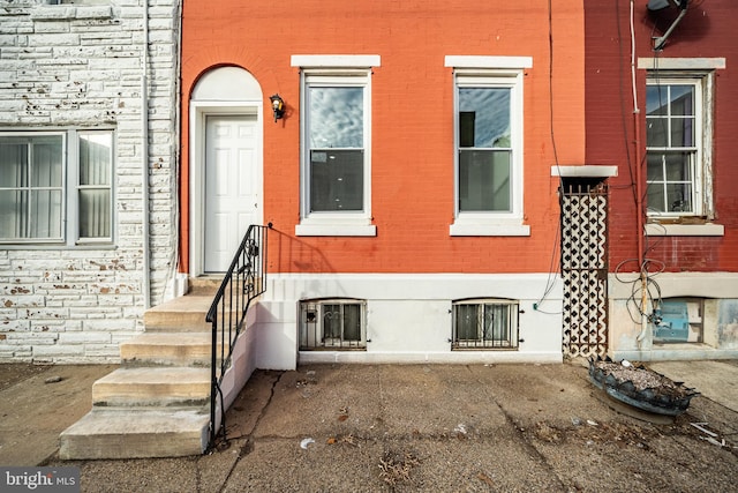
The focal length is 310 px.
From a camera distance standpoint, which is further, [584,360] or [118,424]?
[584,360]

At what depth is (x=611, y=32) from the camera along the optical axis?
4.70m

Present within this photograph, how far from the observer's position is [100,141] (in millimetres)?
4699

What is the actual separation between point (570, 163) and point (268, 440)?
206 inches

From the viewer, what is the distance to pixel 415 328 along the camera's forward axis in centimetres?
444

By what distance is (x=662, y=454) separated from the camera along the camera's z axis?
2.73 metres

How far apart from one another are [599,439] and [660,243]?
11.3 ft

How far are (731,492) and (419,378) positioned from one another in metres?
2.69

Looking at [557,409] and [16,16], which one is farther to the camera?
[16,16]

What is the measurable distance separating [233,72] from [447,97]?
10.5ft

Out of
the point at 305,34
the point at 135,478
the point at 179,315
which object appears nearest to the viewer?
the point at 135,478

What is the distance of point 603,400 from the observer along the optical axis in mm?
3516

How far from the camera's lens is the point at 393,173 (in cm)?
453

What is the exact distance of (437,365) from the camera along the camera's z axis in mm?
4371

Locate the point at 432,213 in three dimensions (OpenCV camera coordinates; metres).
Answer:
(0.94, -0.49, 4.53)

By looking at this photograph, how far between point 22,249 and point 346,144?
5.13m

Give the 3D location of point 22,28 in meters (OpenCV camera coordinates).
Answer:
(-5.14, -3.23, 4.57)

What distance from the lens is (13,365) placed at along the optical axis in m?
4.46

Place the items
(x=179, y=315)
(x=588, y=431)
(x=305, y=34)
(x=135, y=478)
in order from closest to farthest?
1. (x=135, y=478)
2. (x=588, y=431)
3. (x=179, y=315)
4. (x=305, y=34)

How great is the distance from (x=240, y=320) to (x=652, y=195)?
252 inches

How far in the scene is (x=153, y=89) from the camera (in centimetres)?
454

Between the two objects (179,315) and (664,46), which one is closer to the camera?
(179,315)

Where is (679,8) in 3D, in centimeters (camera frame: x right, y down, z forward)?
(459, -351, 455)
